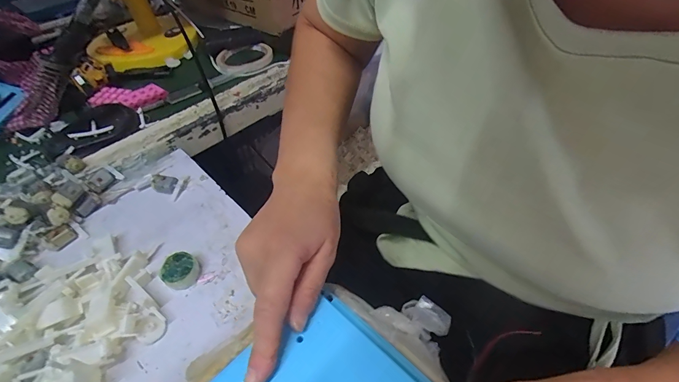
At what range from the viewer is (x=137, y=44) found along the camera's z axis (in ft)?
2.102

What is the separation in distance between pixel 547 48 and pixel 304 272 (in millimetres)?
195

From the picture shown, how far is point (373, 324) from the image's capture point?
0.262 meters

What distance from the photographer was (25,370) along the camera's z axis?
0.907ft

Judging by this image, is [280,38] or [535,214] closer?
[535,214]

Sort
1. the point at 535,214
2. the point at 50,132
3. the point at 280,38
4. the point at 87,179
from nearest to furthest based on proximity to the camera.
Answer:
the point at 535,214 → the point at 87,179 → the point at 50,132 → the point at 280,38

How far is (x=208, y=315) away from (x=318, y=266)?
13.1 centimetres

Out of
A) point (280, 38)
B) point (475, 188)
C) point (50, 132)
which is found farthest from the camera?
point (280, 38)

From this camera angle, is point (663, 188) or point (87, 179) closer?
point (663, 188)

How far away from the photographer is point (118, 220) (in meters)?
0.393

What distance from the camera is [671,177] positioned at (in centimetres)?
16.4

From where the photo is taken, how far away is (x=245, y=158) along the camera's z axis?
1.003 metres

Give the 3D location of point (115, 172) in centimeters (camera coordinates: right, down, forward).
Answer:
(-27.6, -2.2, 43.0)

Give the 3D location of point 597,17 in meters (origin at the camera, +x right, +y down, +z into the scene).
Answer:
(0.115, -0.077, 0.156)

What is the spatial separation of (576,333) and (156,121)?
22.11 inches

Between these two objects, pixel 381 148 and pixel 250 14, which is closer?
pixel 381 148

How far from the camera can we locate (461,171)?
0.236 metres

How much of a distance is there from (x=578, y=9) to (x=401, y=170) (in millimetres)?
146

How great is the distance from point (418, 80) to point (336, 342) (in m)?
0.184

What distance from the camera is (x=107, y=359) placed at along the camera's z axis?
0.907ft

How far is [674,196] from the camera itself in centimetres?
16.8

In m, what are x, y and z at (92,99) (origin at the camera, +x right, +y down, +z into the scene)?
(-0.387, -0.143, 0.546)

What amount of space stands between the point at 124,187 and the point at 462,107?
0.399 metres
